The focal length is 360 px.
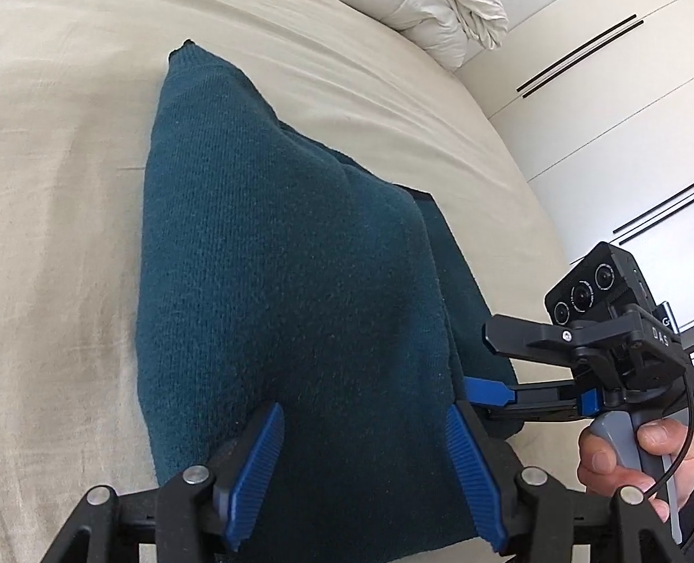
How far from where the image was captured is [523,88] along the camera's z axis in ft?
5.661

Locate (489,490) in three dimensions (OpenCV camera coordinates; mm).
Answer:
(32, 46, 64)

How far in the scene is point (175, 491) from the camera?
2.42 inches

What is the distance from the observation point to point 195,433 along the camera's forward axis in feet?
0.306

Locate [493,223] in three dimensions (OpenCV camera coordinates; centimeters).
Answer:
(22.3, -9.3, 50.7)

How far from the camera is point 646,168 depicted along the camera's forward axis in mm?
1191

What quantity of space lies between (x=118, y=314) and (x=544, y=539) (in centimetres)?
15.6

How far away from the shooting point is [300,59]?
1.260ft

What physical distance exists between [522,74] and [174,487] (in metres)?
2.415

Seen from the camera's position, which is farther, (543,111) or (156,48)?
(543,111)

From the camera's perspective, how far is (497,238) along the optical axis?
1.595ft

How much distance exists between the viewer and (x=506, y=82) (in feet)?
5.932

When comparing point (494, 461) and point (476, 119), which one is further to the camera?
point (476, 119)

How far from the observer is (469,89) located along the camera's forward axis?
202.4 cm

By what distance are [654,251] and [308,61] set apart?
165.9 centimetres

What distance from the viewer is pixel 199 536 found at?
0.050 meters

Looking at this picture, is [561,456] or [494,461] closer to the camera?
[494,461]

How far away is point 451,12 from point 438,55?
0.619 feet

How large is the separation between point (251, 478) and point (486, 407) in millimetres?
156

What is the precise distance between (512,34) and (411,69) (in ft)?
5.947

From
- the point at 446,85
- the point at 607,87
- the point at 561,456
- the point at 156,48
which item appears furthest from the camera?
the point at 607,87

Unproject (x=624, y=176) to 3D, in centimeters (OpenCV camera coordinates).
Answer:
(135.7, -55.6, 128.9)

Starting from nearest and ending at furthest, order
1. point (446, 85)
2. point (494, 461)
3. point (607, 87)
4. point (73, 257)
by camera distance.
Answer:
point (494, 461)
point (73, 257)
point (446, 85)
point (607, 87)
